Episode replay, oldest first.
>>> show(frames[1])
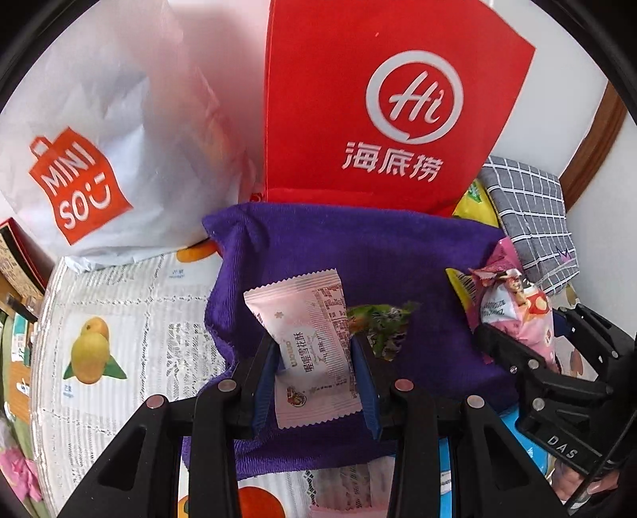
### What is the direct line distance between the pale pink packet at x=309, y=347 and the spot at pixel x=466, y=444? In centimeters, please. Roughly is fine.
8 cm

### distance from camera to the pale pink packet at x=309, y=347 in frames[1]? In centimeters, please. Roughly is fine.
11 cm

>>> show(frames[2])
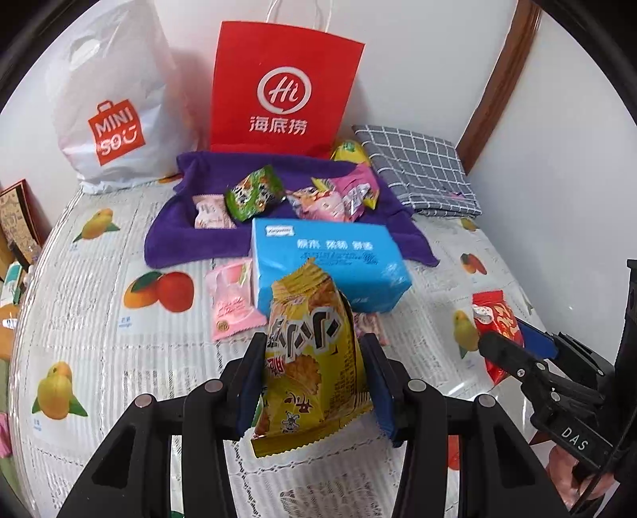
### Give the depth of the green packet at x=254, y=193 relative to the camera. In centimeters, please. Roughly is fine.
30 cm

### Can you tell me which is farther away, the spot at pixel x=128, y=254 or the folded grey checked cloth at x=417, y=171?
the folded grey checked cloth at x=417, y=171

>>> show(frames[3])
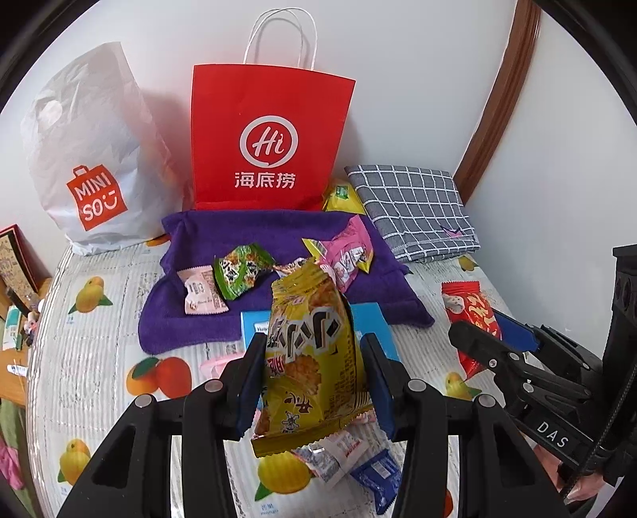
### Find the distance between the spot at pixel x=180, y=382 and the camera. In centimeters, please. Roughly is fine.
22 cm

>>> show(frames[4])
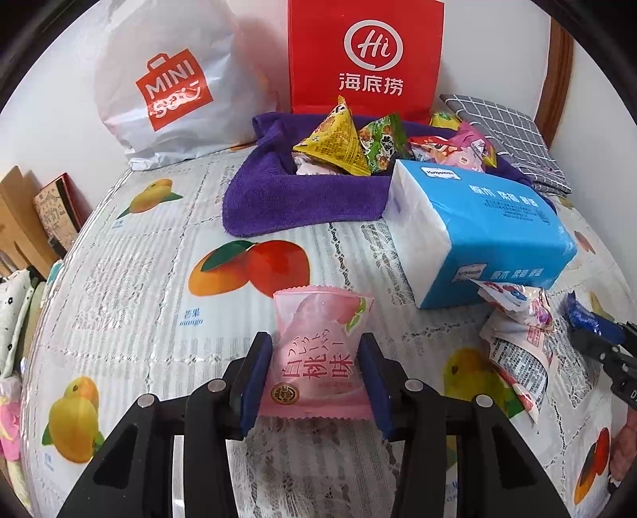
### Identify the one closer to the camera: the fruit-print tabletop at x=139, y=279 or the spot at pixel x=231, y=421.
the spot at pixel x=231, y=421

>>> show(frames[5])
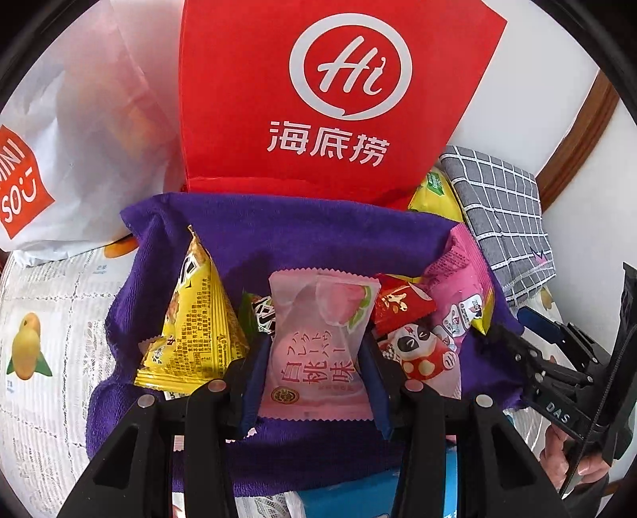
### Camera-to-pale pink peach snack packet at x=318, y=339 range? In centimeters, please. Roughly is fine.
10 cm

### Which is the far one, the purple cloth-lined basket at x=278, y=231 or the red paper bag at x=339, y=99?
the purple cloth-lined basket

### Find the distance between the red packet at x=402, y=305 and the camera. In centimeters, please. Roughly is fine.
16 cm

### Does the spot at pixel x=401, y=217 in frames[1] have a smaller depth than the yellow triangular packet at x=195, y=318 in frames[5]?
no

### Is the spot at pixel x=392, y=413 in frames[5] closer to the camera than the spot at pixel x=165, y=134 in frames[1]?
yes

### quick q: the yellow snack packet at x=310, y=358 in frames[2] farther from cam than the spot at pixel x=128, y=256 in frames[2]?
no

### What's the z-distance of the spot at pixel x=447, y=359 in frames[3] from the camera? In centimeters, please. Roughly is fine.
31 cm

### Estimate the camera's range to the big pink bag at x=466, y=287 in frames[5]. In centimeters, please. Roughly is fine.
16 cm

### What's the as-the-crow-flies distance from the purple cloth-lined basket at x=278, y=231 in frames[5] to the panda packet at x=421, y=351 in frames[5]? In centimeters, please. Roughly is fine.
15 cm

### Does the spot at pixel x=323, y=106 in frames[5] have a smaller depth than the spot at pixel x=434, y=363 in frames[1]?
yes

